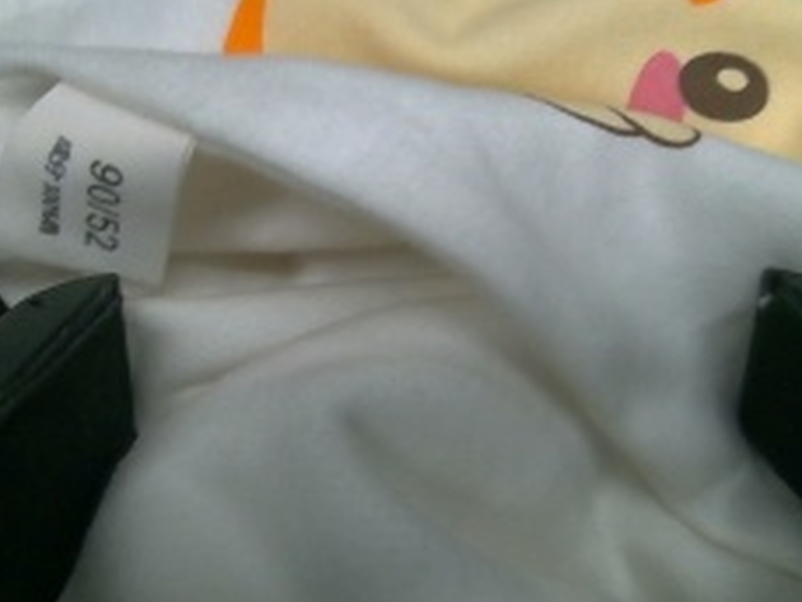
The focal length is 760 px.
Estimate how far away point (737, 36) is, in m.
0.11
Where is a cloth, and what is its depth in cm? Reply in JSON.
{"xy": [443, 495], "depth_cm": 8.7}
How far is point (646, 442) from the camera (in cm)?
8.9
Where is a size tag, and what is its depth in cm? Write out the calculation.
Pixel: (89, 180)
Opposite edges: (3, 162), (177, 202)
Apparent size = sqrt((177 - 3)^2 + (202 - 162)^2) = 179 px
Real size: about 2.1 cm
Depth = focal length * real size / apparent size = 760 * 2.1 / 179 = 8.9 cm
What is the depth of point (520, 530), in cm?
8.8
